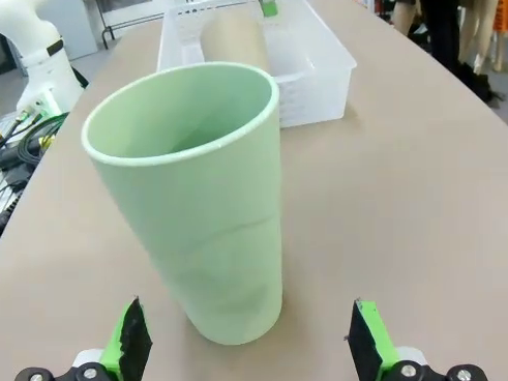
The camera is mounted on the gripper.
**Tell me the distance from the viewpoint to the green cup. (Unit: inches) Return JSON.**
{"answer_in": 5.3}

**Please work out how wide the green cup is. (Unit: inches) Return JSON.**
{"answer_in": 2.8}

